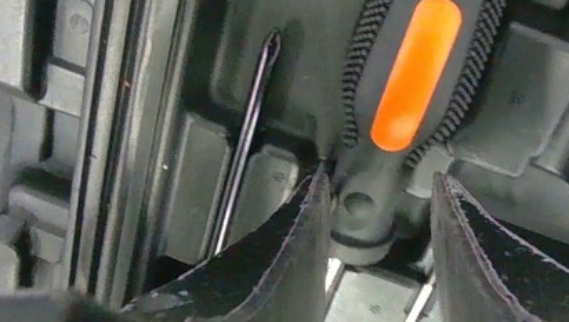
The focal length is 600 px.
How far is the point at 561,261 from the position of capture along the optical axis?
0.155 metres

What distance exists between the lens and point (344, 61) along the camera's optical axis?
0.456 ft

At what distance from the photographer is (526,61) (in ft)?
0.433

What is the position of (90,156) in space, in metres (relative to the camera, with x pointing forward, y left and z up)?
(0.171, 0.051, 0.002)

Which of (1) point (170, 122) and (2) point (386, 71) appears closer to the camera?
(2) point (386, 71)

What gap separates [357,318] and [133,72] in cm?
9.6

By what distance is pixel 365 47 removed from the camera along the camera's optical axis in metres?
0.135

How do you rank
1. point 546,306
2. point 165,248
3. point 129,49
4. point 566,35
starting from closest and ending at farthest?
1. point 546,306
2. point 566,35
3. point 129,49
4. point 165,248

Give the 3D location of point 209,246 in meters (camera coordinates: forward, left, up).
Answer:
(0.176, 0.020, -0.024)

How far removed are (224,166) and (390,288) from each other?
0.060 m

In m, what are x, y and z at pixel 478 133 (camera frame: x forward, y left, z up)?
(0.144, -0.049, 0.007)

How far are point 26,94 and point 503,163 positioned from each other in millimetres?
129

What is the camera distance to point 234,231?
17.2 cm

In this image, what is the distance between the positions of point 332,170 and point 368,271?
0.037 metres

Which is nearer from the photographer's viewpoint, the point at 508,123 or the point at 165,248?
the point at 508,123

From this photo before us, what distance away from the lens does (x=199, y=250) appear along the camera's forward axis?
180 mm

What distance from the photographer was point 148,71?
0.499 feet

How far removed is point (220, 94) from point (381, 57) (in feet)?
0.166

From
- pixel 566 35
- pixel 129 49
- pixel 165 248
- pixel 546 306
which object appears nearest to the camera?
pixel 546 306

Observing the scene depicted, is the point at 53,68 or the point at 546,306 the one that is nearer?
the point at 546,306

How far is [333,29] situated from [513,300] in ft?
0.308

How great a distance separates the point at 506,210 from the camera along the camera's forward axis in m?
0.157

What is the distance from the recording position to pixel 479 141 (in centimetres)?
14.5
